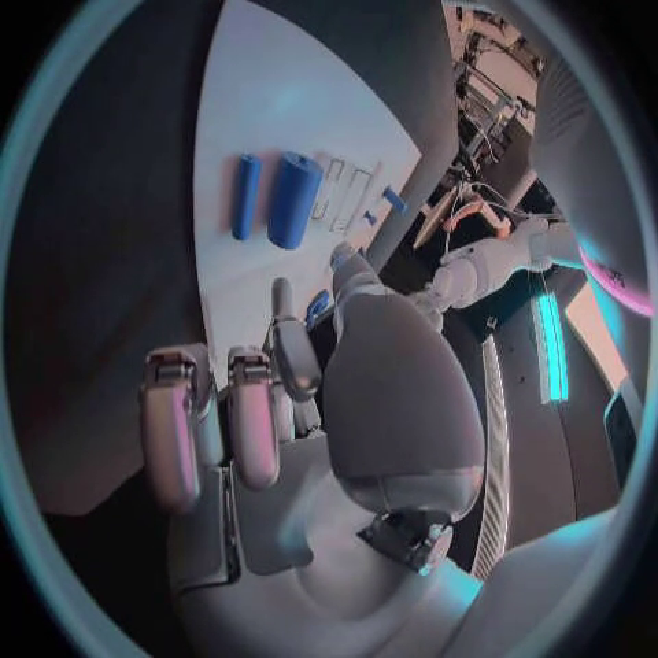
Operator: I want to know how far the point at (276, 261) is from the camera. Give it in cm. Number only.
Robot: 19.6
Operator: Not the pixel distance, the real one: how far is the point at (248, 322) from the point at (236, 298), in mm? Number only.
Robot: 53
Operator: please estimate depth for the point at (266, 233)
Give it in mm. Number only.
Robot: 159
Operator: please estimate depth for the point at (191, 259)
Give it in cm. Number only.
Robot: 11.3
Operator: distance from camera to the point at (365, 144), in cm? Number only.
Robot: 16.6
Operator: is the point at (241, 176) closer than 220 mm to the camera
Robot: Yes.
